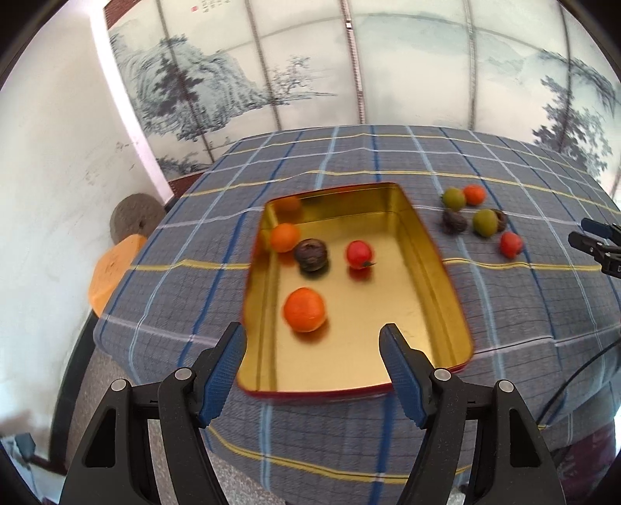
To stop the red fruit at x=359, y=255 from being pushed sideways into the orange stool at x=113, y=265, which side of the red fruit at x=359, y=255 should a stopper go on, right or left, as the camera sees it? Left.
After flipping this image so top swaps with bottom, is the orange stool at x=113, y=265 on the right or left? Left.
